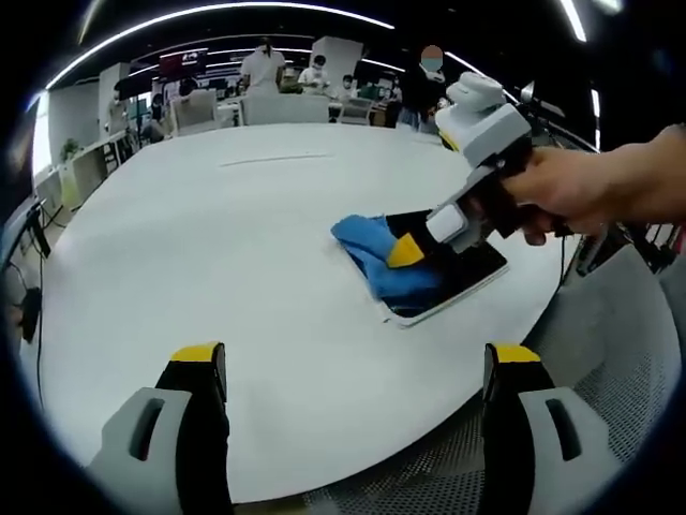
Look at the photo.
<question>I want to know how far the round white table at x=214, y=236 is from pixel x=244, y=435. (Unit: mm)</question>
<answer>Around 253 millimetres.</answer>
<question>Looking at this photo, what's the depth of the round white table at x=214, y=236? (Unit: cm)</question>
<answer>Approximately 27.5 centimetres.</answer>
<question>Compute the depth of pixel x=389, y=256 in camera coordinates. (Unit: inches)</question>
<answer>8.9 inches.</answer>
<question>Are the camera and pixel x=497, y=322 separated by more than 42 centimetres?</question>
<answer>No.</answer>
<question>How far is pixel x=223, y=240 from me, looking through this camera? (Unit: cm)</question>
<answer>It's roughly 26.9 centimetres from the lens.</answer>
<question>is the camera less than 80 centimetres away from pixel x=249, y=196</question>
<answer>Yes.</answer>
